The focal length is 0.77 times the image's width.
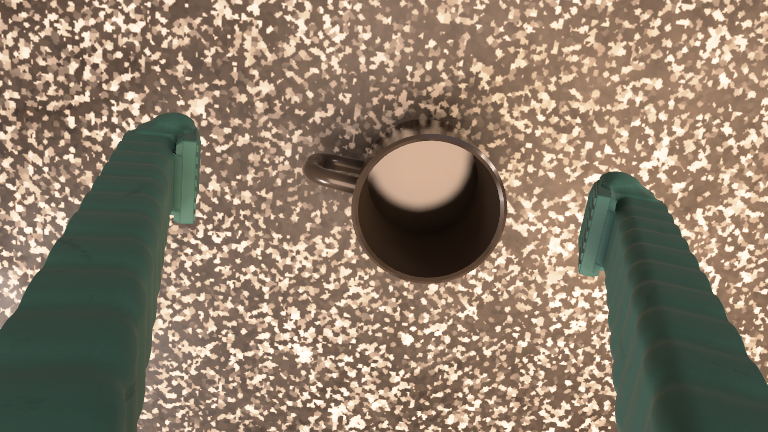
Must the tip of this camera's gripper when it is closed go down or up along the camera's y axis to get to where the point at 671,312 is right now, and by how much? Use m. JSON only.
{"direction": "down", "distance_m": 0.038}

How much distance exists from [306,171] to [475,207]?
0.127 meters

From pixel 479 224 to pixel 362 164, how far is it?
90mm

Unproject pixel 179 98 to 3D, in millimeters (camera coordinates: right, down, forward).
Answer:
(-146, -84, 426)

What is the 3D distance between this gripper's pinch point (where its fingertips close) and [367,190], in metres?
0.126

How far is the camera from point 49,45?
0.417 meters

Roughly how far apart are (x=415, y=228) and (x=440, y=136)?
4.64 inches

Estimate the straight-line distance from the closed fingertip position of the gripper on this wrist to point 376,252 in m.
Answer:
0.074

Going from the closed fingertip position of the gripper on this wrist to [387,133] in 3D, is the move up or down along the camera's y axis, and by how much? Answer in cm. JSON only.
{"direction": "up", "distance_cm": 4.2}

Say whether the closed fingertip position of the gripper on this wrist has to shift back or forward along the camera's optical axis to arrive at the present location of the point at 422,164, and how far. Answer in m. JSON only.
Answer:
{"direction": "forward", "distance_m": 0.127}

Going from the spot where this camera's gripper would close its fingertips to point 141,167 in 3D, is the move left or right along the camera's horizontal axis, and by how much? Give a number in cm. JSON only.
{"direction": "left", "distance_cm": 9.0}

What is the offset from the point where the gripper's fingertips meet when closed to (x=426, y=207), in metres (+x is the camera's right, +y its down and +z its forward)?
(0.027, 0.008, 0.136)

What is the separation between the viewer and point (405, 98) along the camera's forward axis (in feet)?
1.388

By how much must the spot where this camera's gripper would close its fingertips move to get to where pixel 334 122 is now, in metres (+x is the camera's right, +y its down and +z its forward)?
(-0.040, -0.053, 0.126)

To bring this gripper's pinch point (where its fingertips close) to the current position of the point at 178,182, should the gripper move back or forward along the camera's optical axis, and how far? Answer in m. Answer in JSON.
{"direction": "back", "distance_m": 0.043}

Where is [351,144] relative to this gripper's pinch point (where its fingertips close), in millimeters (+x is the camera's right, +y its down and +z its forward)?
(-28, -38, 130)

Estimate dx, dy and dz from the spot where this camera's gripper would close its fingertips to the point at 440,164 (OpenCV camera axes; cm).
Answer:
(3.6, -2.3, 12.7)

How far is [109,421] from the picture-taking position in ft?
0.275

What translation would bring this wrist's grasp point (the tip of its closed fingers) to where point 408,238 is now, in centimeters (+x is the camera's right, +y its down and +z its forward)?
(1.3, 3.0, 12.6)

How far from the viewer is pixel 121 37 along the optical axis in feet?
1.361
